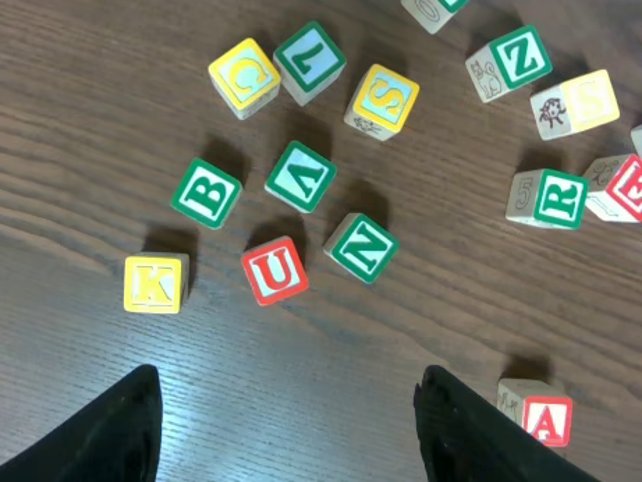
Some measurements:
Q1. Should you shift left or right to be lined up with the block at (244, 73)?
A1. left

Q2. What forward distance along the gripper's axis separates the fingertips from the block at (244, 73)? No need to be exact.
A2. 19 centimeters

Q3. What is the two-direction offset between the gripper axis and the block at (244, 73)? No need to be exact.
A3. left by 2 centimeters; up by 4 centimeters

